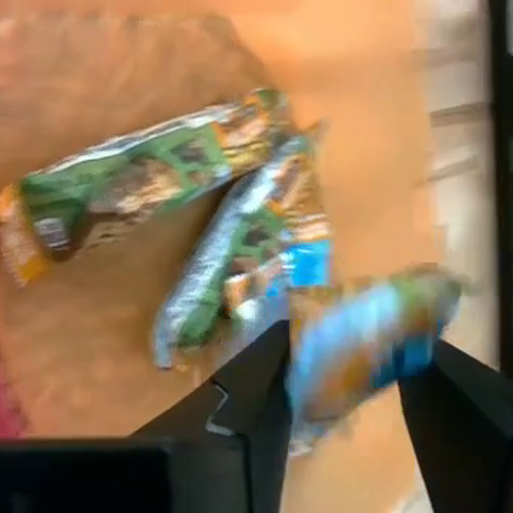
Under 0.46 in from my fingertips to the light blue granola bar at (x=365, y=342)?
No.

